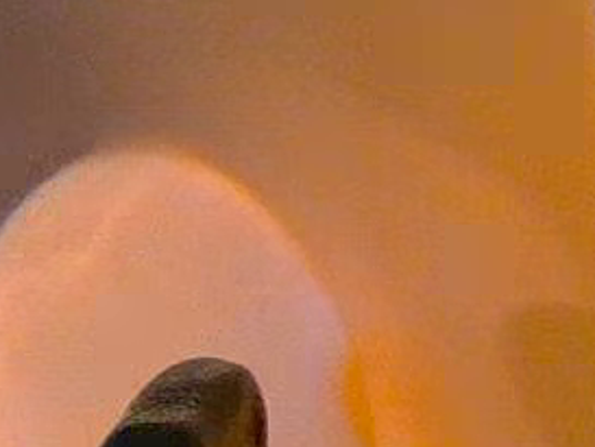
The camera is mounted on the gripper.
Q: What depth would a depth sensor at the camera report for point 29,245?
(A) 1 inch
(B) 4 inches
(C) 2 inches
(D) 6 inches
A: D
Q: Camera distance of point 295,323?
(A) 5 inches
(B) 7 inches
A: A
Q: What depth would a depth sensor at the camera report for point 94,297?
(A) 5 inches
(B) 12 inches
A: A
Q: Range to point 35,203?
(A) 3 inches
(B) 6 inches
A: B
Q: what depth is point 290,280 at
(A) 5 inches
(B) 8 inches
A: A
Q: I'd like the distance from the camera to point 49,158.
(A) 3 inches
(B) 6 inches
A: B
